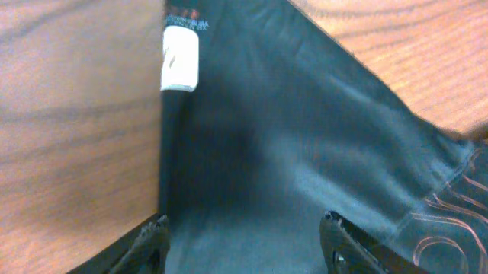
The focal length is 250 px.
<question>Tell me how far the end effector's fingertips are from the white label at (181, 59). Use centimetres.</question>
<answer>10.1 centimetres</answer>
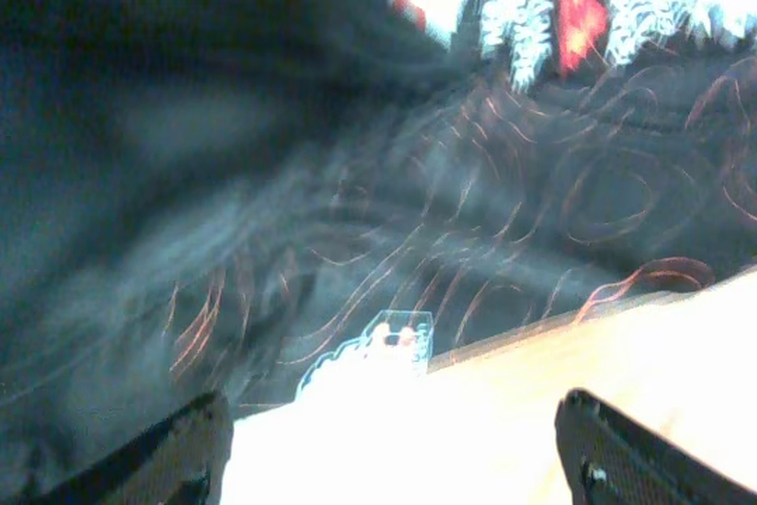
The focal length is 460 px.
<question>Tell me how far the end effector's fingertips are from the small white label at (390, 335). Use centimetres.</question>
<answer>9.6 centimetres</answer>
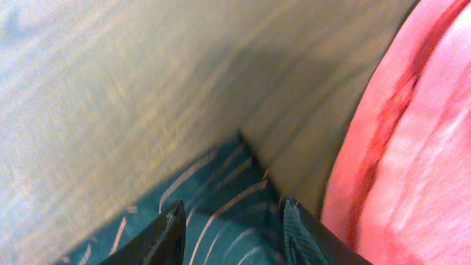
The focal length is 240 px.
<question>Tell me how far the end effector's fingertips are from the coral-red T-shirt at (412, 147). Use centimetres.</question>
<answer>8.3 centimetres</answer>
